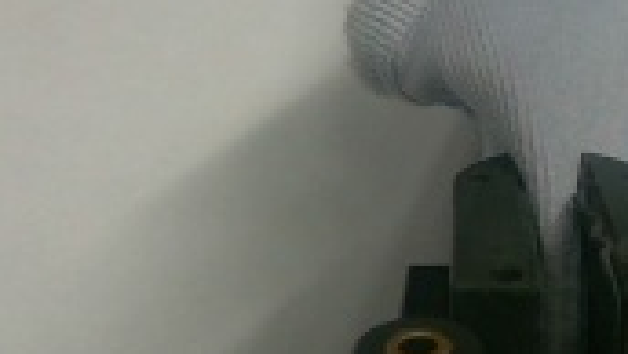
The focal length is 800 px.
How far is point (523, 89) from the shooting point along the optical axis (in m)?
0.116

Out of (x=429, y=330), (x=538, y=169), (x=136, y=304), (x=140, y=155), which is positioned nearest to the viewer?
(x=429, y=330)

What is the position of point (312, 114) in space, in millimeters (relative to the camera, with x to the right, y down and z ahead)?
(0, -15, 196)

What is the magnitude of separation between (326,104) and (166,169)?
41 mm

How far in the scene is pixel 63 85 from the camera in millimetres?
198

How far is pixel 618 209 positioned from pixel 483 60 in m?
0.036

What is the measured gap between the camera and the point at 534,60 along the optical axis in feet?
0.397

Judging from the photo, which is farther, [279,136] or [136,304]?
[279,136]

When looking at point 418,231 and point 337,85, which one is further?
point 337,85

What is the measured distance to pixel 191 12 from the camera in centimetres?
21.3

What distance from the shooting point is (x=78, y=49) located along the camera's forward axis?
8.05 inches

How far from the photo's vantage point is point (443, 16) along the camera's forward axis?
12.1 centimetres

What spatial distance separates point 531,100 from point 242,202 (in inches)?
3.26

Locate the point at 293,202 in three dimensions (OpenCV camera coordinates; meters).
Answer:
(-0.004, 0.006, 0.181)

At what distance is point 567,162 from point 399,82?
0.031 meters

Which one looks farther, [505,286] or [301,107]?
[301,107]

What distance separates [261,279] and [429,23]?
0.238 feet

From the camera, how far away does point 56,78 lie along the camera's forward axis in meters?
0.199

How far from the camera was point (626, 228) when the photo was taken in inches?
3.40

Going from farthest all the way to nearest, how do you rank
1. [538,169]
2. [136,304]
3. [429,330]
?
[136,304] → [538,169] → [429,330]

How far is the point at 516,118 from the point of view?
0.372ft

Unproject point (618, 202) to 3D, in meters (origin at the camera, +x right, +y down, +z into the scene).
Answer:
(0.037, 0.003, 0.092)
